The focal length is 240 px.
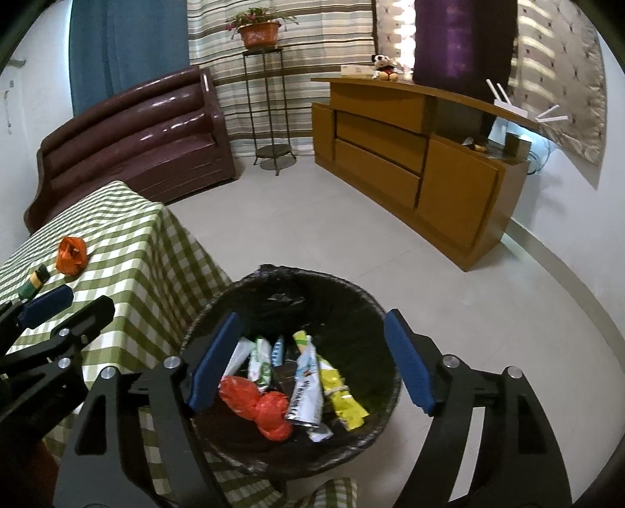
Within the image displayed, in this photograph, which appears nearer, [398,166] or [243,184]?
[398,166]

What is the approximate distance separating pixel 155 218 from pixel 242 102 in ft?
6.492

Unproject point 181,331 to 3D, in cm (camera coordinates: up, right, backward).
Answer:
(-10.3, -17.1, -26.7)

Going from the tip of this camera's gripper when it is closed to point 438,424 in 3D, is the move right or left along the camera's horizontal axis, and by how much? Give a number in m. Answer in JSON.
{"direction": "right", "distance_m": 0.033}

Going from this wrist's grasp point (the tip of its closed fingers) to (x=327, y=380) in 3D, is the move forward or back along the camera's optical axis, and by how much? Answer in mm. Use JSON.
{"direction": "forward", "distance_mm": 106}

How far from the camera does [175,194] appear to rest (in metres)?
1.480

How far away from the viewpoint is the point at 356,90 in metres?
0.977

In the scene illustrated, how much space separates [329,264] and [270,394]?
0.798 m

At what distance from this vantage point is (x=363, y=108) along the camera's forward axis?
1.008 metres

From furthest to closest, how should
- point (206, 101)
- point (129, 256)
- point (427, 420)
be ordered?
point (206, 101)
point (427, 420)
point (129, 256)

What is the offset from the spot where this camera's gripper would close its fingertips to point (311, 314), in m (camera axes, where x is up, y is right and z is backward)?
(-0.041, -0.003, -0.167)

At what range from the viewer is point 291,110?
166.6cm

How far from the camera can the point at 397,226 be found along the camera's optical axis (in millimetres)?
1150

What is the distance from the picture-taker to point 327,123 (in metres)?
1.361

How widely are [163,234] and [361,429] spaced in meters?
0.312

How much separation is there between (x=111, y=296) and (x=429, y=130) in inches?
40.78

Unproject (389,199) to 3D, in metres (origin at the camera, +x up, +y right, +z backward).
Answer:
(0.277, 0.400, -1.194)

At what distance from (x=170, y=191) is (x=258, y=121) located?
0.901m

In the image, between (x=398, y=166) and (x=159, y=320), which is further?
(x=398, y=166)

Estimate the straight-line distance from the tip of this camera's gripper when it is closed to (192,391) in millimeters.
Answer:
79

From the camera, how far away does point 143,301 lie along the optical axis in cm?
17.8

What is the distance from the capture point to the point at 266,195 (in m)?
1.462

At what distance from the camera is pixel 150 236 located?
22.6 centimetres

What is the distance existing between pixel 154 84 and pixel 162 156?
767 millimetres

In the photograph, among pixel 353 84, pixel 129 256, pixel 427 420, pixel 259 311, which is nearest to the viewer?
pixel 129 256

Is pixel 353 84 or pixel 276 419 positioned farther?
pixel 353 84

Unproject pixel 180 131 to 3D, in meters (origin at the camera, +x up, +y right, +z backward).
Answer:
(0.970, -1.059, -1.541)
